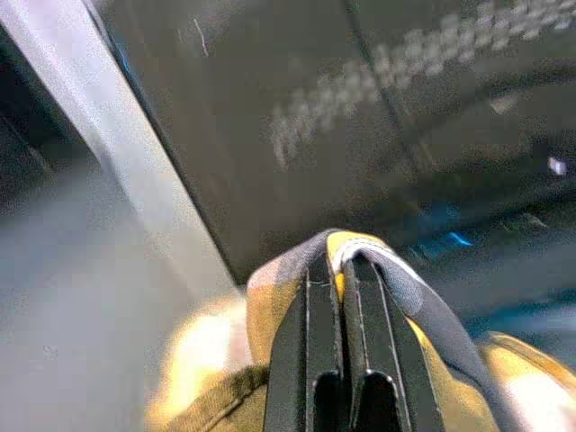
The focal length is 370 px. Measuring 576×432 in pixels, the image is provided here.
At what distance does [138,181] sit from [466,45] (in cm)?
40.4

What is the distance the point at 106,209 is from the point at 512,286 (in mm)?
431

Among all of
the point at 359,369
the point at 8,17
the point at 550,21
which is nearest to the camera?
the point at 359,369

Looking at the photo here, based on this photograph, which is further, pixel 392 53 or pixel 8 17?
pixel 8 17

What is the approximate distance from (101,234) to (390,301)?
40.7 cm

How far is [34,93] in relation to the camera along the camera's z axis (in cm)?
38.3

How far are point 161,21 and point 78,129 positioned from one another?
23.3cm

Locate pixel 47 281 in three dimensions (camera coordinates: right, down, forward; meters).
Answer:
(-0.222, 0.062, 0.329)

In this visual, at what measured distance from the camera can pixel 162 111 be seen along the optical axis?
0.276 meters

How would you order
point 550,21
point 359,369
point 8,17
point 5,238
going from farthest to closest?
point 8,17 → point 5,238 → point 550,21 → point 359,369

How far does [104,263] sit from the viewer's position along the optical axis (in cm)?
40.2

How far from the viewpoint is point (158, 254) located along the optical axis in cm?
49.6

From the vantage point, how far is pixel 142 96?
27.2 centimetres

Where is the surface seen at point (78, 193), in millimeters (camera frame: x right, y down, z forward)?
(-234, -23, 400)

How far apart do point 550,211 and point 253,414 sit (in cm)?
29.7

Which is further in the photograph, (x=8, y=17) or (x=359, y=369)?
(x=8, y=17)

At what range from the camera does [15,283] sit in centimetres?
30.2

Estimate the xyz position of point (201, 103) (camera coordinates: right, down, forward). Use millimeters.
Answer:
(-68, -83, 275)

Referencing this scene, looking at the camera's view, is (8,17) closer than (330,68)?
No

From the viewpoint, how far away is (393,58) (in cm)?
26.1

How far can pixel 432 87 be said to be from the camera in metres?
0.269

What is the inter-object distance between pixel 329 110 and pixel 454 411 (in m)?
0.227

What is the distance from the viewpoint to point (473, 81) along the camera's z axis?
0.873 ft
